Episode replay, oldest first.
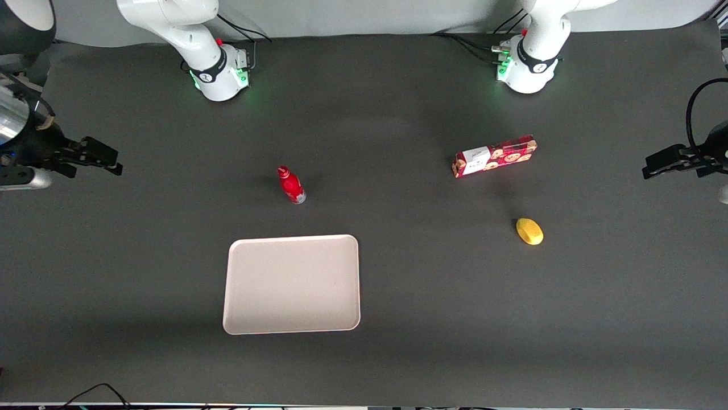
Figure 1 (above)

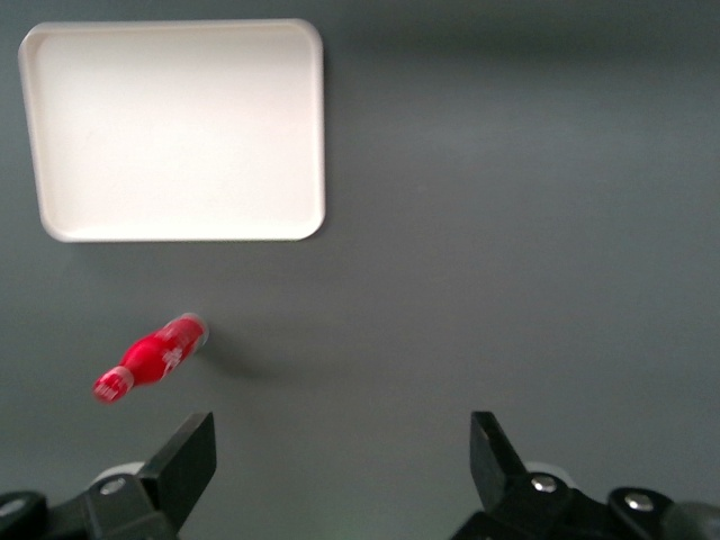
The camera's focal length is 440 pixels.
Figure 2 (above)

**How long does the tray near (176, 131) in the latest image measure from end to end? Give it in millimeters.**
390

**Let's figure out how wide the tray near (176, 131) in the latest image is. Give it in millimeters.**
277

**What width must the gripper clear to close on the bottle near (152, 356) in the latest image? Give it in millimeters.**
53

